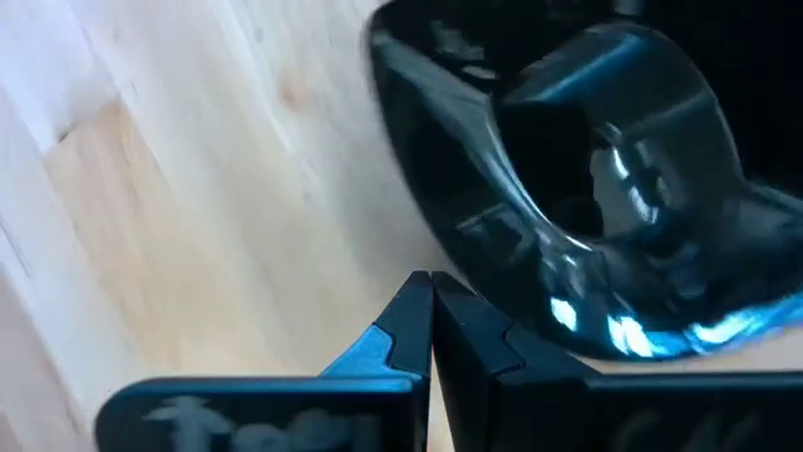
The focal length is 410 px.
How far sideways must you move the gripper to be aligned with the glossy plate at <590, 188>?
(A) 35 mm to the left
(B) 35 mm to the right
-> (B) 35 mm to the right
